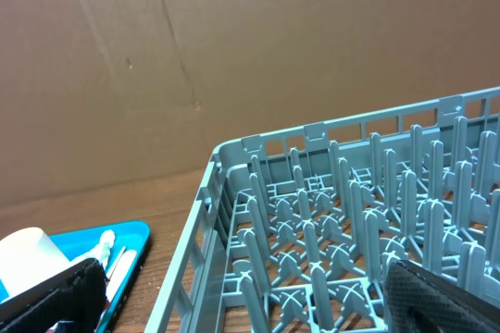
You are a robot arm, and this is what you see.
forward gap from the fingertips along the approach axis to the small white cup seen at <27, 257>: 203 millimeters.
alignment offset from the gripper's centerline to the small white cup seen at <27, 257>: 261 millimeters left, 176 millimeters down.
